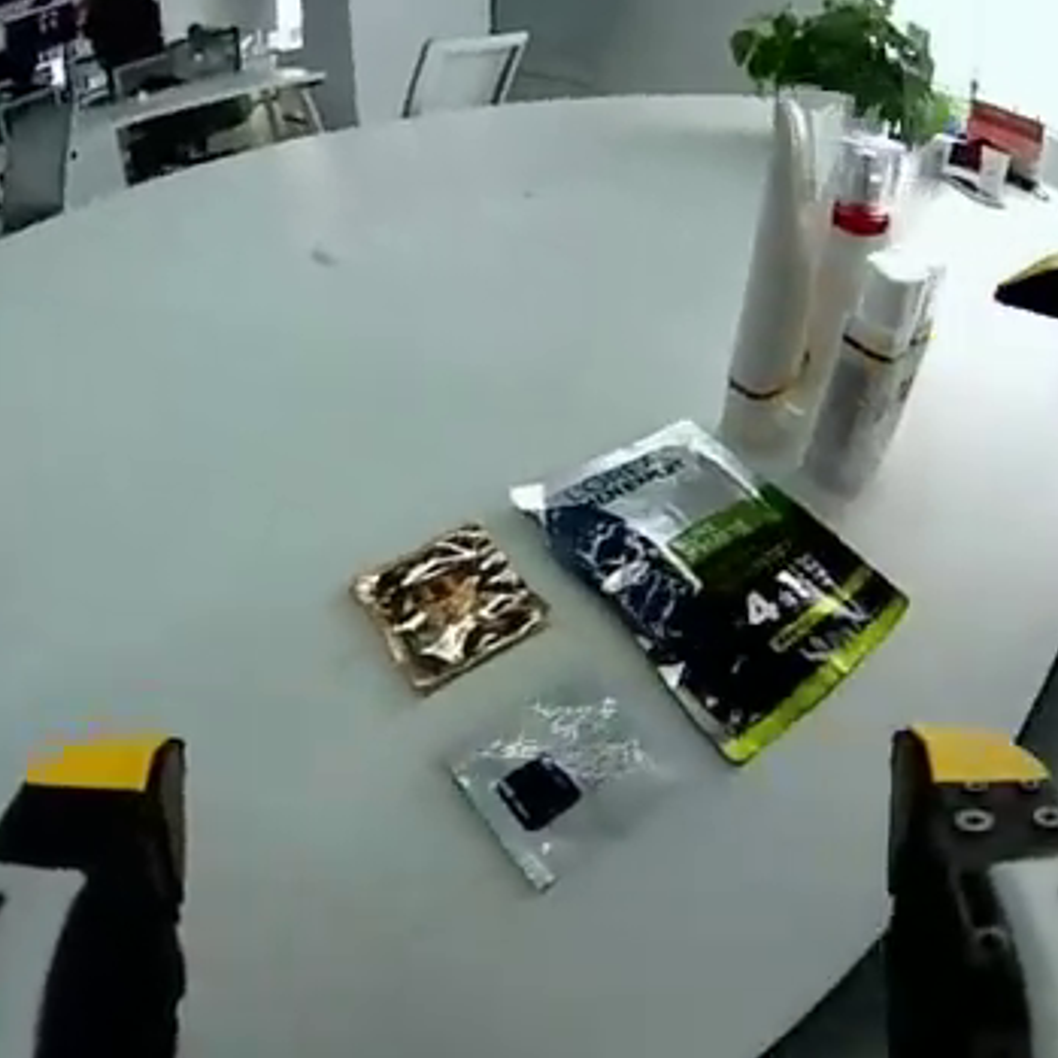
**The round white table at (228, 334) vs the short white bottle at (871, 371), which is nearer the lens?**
The short white bottle.

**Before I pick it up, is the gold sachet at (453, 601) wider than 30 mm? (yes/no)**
Yes.

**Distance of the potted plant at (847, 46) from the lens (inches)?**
About 29.2 in.

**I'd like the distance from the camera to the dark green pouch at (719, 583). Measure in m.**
About 0.257 m.

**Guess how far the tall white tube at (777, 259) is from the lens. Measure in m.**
About 0.265 m.

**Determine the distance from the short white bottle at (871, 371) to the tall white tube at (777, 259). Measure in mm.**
About 67 mm.

